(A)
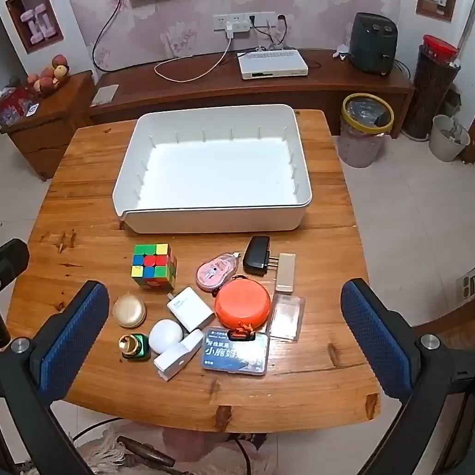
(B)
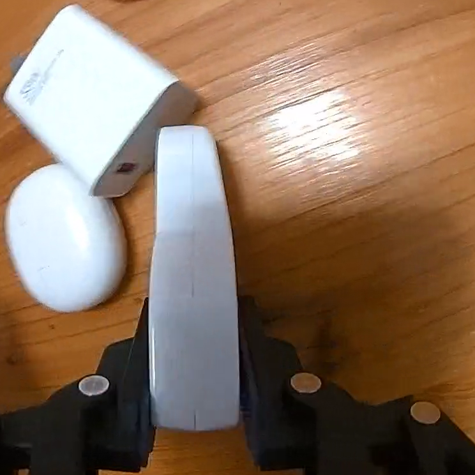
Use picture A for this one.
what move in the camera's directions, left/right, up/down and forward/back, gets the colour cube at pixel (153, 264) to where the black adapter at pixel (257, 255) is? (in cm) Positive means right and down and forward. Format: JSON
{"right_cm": 15.1, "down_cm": -1.0, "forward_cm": 2.8}
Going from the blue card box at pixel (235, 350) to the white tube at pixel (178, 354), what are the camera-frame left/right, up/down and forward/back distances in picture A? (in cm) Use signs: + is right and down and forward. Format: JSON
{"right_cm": -7.3, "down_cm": 0.3, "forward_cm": -1.2}
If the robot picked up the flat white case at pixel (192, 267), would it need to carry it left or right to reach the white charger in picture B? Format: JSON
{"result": "left"}
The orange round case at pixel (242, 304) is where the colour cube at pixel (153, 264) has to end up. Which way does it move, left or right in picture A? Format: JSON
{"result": "right"}
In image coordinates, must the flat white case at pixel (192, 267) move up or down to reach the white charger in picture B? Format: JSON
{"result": "up"}
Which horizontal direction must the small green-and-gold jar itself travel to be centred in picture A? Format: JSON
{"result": "right"}
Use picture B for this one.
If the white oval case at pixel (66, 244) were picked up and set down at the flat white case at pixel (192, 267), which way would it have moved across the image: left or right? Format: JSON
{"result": "right"}
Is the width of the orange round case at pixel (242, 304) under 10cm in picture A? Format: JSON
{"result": true}
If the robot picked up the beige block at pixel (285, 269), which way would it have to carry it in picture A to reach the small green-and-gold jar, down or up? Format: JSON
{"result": "down"}
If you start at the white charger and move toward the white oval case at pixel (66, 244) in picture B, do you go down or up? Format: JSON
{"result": "down"}
